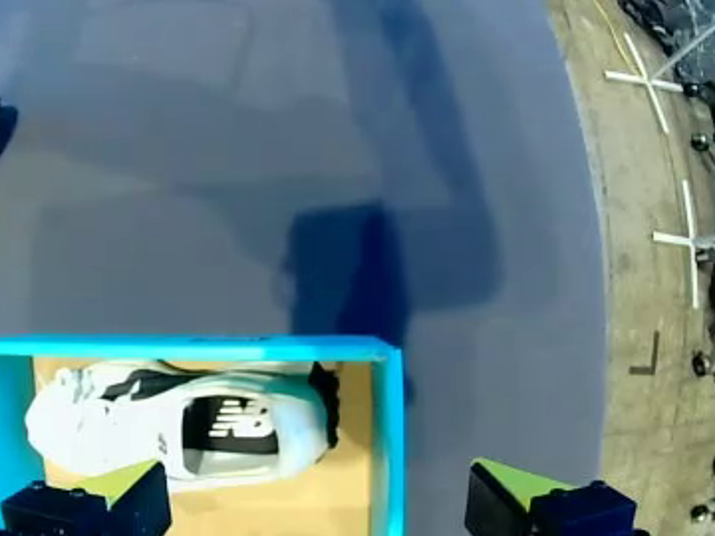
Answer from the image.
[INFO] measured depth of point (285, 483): 0.335 m
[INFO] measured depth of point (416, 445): 0.349 m
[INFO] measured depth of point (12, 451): 0.284 m
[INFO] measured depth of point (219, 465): 0.276 m
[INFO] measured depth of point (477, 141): 0.387 m
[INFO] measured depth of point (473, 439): 0.351 m
